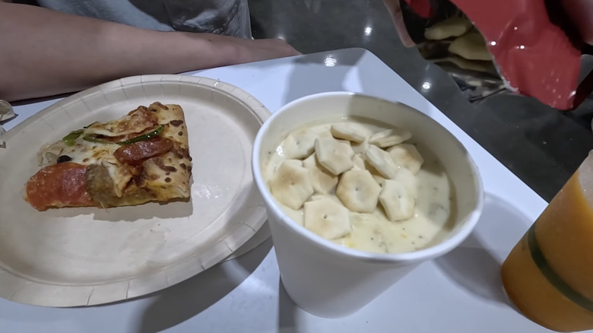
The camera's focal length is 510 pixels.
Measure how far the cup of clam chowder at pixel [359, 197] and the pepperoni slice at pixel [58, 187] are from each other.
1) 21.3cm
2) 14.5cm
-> 1) 21.3cm
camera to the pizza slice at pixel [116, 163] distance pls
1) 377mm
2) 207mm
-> 1) 377mm
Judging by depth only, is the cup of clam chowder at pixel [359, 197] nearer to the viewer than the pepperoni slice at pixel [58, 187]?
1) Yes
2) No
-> 1) Yes
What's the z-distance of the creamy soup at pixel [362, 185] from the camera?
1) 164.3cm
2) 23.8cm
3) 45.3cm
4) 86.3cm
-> 2) 23.8cm
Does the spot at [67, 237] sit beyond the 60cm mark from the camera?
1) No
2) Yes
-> 1) No
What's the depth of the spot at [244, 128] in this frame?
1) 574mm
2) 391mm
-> 2) 391mm
